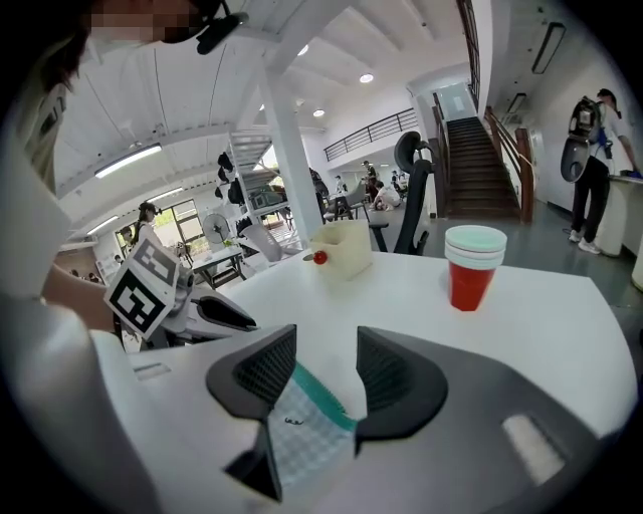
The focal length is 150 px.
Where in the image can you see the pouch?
[300,427]

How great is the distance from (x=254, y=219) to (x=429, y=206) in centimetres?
266.0

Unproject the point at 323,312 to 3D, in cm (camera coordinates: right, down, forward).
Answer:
(-0.4, 9.9, 23.8)

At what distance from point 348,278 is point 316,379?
0.202 m

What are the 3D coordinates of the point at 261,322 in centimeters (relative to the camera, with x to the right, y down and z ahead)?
(-11.4, 12.5, 24.3)

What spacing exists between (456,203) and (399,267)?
3.005 meters

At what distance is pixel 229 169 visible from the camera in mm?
1443

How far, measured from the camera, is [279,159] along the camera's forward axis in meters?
1.429

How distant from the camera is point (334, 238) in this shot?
369 millimetres

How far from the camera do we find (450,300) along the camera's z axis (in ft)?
0.577

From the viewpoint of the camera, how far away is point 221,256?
5.366ft

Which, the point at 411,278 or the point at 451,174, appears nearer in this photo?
the point at 411,278

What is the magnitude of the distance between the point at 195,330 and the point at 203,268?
6.027 ft

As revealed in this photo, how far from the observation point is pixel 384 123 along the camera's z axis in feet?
12.570

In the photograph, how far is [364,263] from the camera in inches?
12.98

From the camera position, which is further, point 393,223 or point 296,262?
point 393,223

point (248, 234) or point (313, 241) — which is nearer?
point (313, 241)

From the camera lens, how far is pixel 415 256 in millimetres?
330
